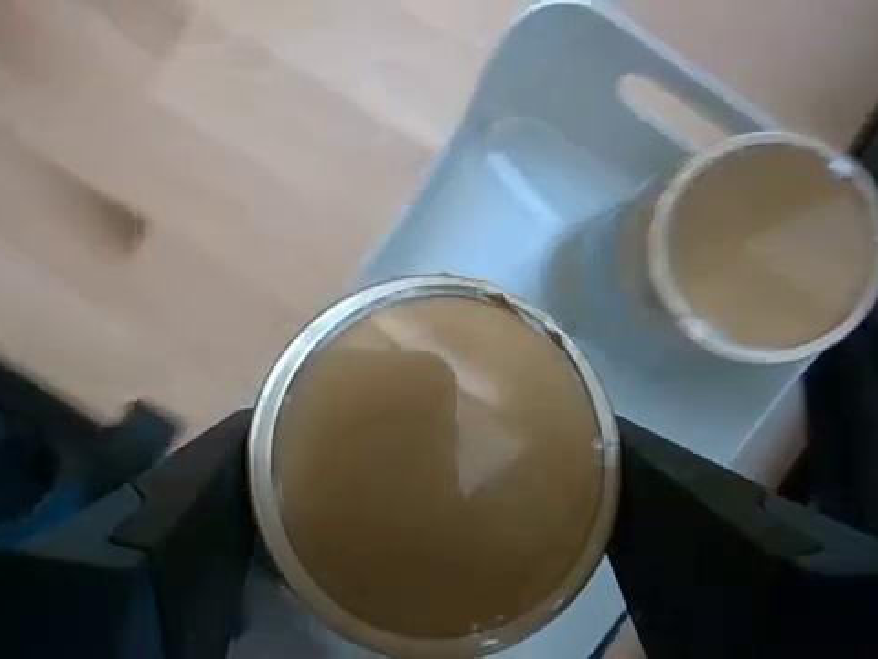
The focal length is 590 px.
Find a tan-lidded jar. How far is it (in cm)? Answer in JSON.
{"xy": [434, 440], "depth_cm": 8.8}
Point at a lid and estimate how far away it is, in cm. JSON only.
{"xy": [770, 231], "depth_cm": 15.0}
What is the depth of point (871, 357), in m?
0.20
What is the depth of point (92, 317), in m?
0.28
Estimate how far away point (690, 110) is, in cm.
26.4
